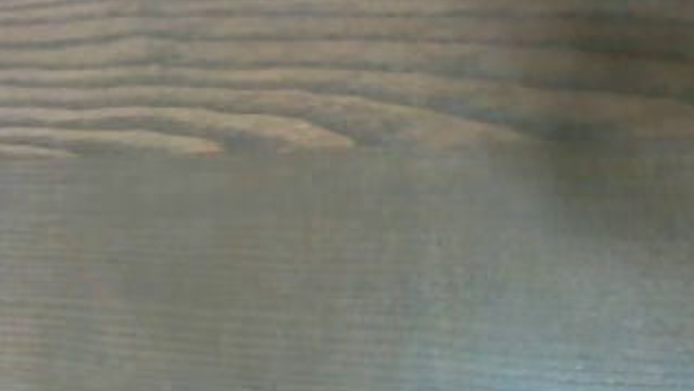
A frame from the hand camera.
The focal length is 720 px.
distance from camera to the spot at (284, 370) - 29.6 centimetres
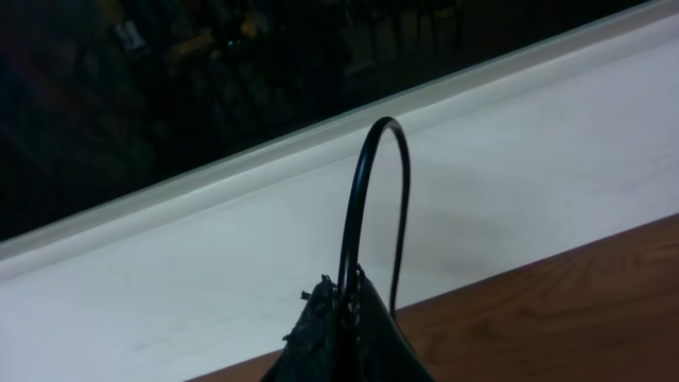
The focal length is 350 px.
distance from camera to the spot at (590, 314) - 52.2 centimetres
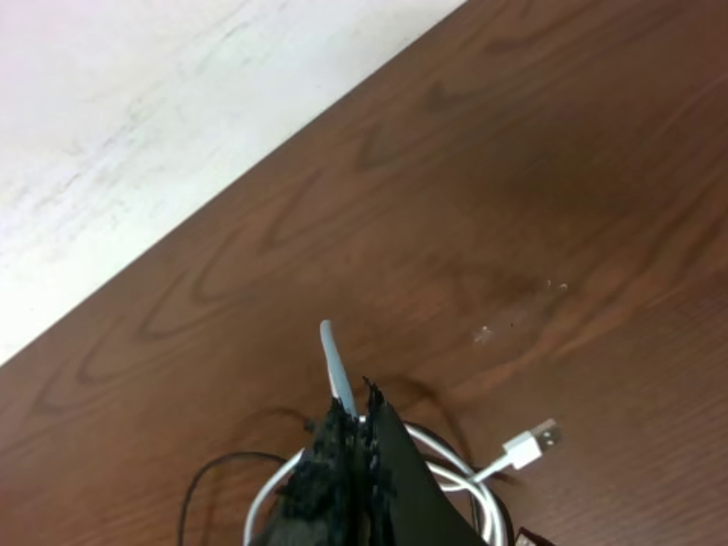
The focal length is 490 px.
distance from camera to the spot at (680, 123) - 38.4 centimetres
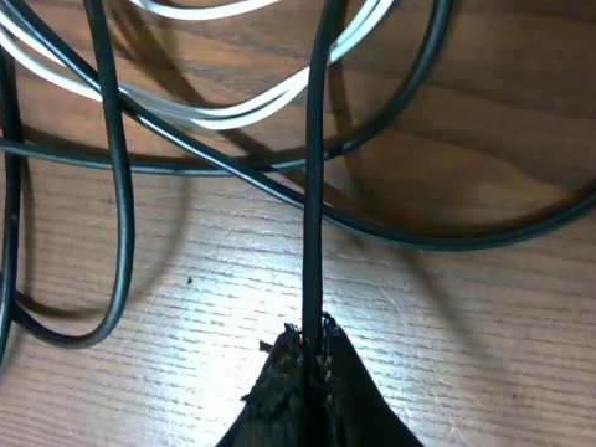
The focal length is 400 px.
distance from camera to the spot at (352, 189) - 12.7 centimetres
